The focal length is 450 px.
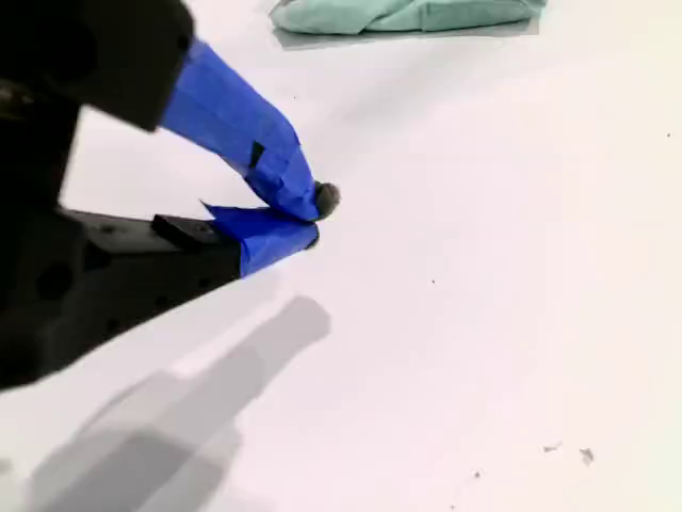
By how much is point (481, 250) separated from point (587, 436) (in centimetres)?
6.3

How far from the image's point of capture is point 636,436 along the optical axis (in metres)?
0.098

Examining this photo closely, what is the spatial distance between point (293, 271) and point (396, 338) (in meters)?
0.048

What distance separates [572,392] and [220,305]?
10.8 centimetres

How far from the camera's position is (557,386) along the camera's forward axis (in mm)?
109

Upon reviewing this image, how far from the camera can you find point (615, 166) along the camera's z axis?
0.159 metres

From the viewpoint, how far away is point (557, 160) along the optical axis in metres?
0.168

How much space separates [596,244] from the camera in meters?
0.136

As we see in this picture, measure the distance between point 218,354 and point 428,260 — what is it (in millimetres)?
72

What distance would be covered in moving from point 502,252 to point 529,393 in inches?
1.93

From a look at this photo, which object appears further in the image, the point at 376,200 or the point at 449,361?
the point at 376,200

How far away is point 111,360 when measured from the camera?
0.485 ft

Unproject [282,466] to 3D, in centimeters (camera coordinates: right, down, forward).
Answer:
(-1.9, 5.8, 11.1)

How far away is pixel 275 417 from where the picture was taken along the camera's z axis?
0.394 ft

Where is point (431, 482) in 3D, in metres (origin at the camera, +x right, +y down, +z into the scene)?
(0.014, 0.056, 0.101)

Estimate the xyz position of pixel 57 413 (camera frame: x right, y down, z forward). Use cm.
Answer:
(-9.0, 5.3, 13.7)

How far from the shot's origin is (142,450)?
0.123 m

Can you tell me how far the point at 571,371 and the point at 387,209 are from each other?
86 mm

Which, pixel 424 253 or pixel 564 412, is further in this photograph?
pixel 424 253

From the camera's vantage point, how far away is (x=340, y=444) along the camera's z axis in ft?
0.364
